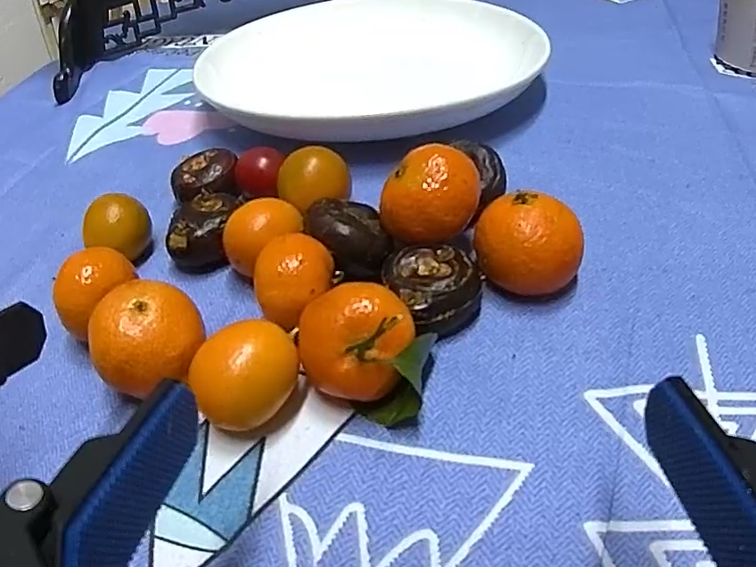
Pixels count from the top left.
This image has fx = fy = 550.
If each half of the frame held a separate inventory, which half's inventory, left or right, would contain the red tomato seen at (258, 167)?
Left
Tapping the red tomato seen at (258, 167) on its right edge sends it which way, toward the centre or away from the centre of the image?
Away from the centre
